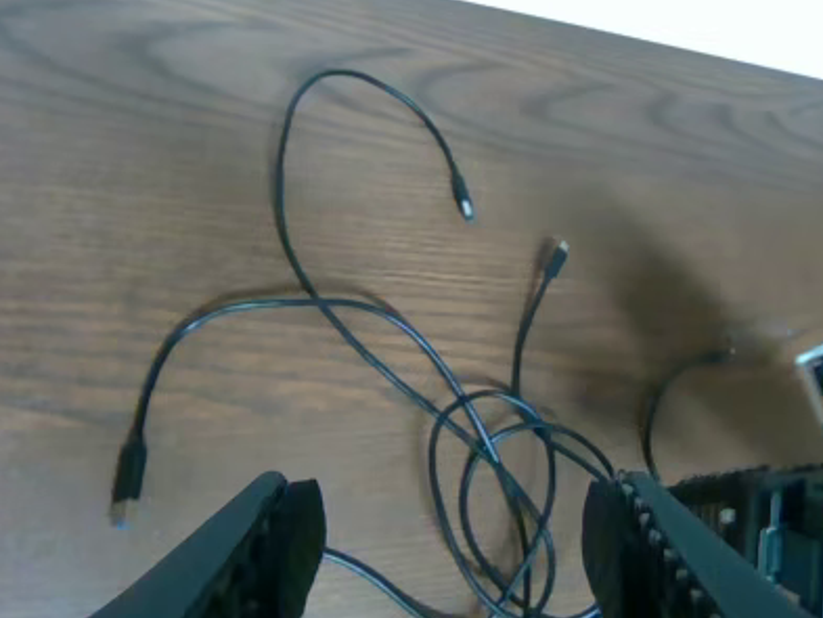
**Check: the small plug at pixel 128,476 lies to the left of the end effector?**
Yes

**depth of the small plug at pixel 128,476
Report lengths in centimeters.**
Around 35.4 centimeters

